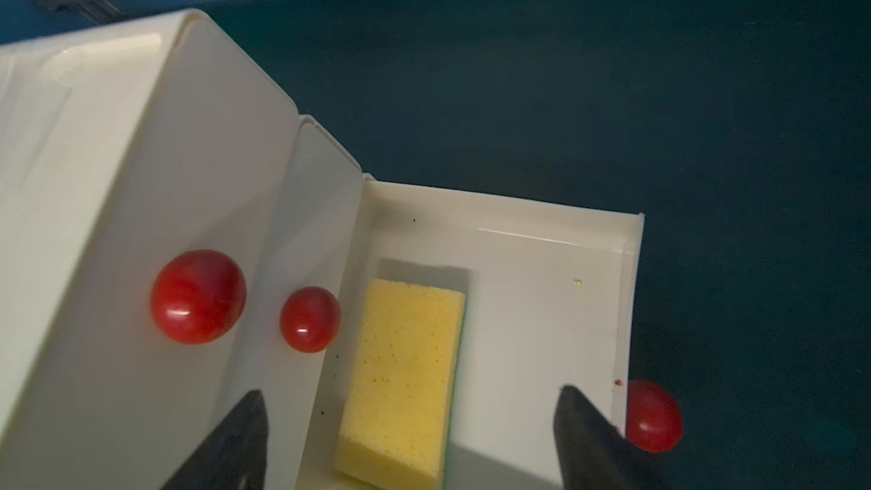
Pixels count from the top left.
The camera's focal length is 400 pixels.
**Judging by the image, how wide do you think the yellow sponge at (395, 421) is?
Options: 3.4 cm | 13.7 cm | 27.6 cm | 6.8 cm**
6.8 cm

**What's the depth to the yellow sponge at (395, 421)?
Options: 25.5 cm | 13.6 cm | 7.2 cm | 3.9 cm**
25.5 cm

